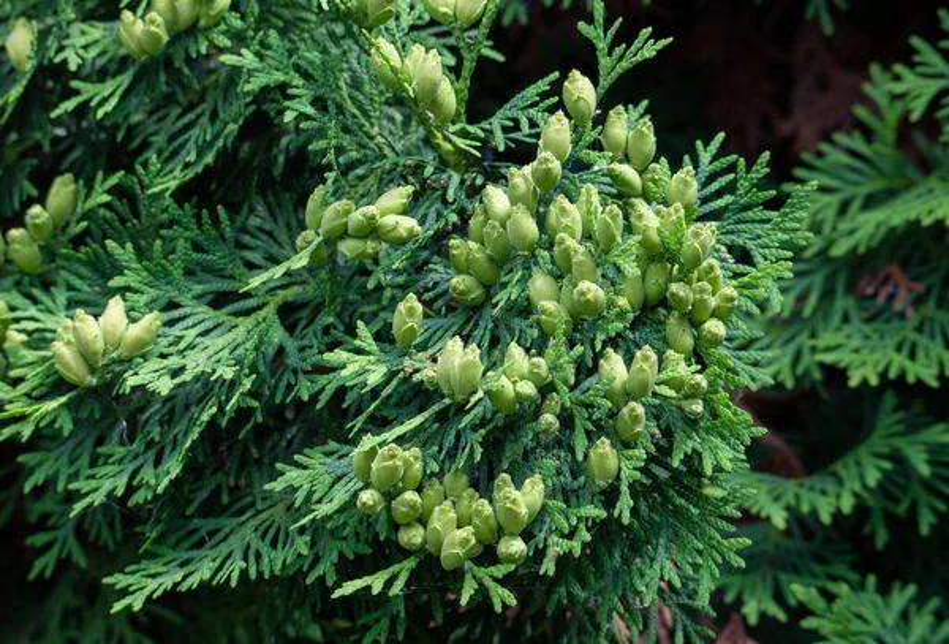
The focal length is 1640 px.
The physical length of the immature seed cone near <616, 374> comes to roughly 0.4 in.
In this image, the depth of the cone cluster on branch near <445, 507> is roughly 11.9 in.
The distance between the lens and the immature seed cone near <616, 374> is 11.9 in.
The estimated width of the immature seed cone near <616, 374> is 0.2 in.
